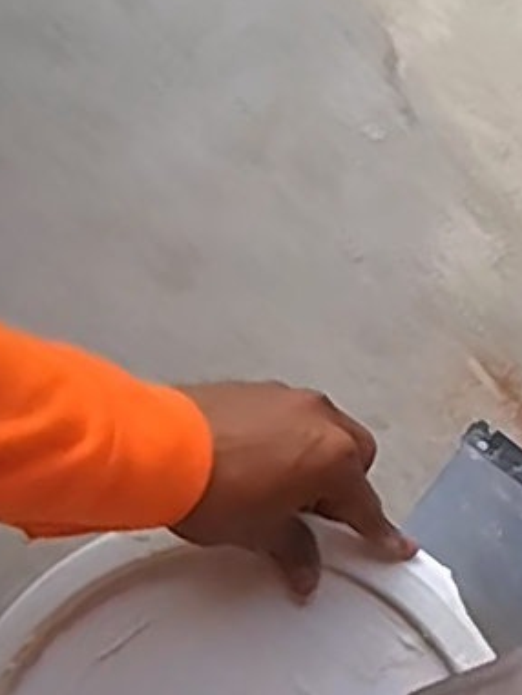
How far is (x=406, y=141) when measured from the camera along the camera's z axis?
0.629 metres

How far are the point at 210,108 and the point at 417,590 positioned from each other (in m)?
0.297

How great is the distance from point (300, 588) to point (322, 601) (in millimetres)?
16

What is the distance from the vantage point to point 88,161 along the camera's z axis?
2.116 feet

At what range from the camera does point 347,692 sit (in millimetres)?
556

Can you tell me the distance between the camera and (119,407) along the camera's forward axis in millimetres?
447

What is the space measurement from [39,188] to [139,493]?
0.256 metres

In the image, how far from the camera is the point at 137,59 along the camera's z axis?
655mm

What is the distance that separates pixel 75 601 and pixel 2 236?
0.207 meters

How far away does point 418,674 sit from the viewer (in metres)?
0.550

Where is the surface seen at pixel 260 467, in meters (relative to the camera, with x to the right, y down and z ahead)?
(0.000, 0.053, 0.484)

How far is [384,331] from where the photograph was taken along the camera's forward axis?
60.6cm

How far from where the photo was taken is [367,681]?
55.5 centimetres

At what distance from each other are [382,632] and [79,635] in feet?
0.514

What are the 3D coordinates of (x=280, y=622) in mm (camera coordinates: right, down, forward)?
(10, 144, 568)

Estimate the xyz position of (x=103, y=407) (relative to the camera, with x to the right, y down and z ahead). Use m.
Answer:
(-0.061, 0.024, 0.437)

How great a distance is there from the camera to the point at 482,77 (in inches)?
24.98
